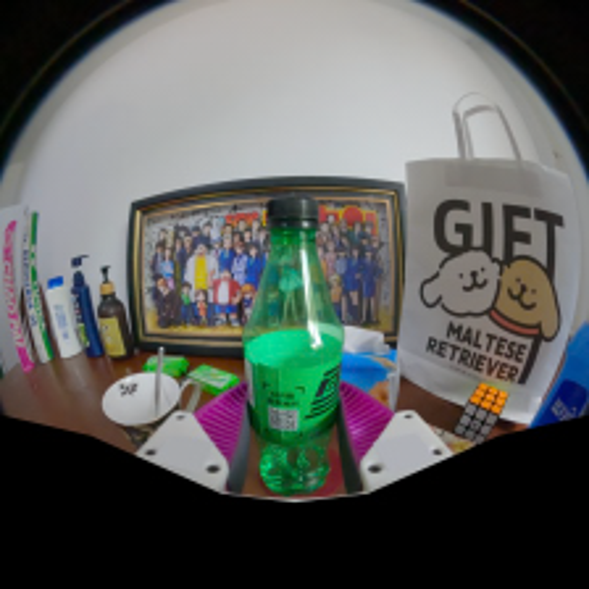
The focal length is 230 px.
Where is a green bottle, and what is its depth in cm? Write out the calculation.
Position in the image: (293, 335)
Opposite edges: (245, 345), (340, 345)
Apparent size = 340 - 245 = 95 px
True size ≈ 4.4 cm
Depth = focal length · true size / apparent size = 230 · 4.4 / 95 = 10.7 cm
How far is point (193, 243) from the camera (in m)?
0.44
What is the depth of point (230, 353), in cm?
43.8
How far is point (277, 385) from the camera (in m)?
0.10
